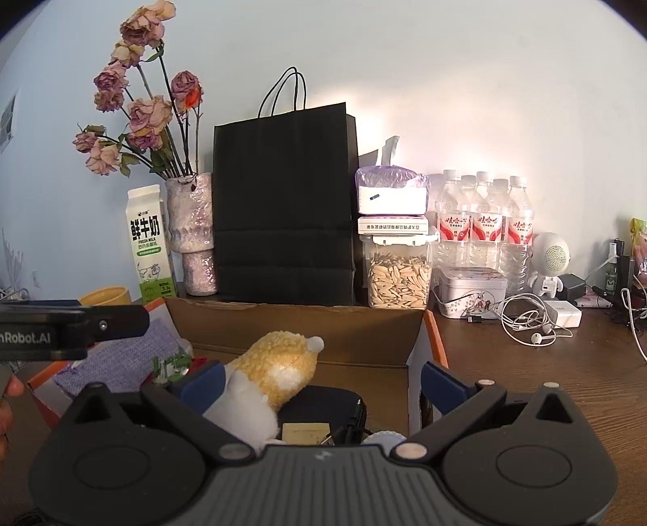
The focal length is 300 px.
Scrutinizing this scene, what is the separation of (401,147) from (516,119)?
0.243 m

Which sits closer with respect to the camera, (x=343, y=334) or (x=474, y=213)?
(x=343, y=334)

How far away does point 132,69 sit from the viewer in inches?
21.31

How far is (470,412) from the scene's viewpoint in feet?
0.234

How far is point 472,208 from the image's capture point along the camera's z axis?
467 millimetres

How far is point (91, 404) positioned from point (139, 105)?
0.508 meters

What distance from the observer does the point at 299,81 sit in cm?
48.0

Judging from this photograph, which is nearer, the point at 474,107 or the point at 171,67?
the point at 474,107

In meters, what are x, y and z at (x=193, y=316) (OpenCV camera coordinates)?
(-0.166, 0.030, 0.355)

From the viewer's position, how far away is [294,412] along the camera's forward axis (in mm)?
220

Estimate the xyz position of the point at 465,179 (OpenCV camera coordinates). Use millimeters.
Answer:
(249, -199, 464)

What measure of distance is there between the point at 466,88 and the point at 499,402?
57.0cm

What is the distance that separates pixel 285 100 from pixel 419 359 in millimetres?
523

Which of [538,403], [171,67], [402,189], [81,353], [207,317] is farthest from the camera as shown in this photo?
[171,67]

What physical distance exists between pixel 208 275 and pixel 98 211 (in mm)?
558

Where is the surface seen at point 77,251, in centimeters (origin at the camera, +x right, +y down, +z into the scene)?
(-90.6, -14.8, 82.0)

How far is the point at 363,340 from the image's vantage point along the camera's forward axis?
1.033 ft

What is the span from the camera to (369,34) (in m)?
0.416

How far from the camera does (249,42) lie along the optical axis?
1.530 ft

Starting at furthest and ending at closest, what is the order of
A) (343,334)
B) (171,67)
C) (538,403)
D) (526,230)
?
(171,67) > (526,230) > (343,334) > (538,403)

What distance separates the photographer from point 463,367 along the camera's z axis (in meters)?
0.309

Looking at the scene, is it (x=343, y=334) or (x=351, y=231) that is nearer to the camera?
(x=343, y=334)

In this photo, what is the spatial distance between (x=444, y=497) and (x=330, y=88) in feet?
1.992
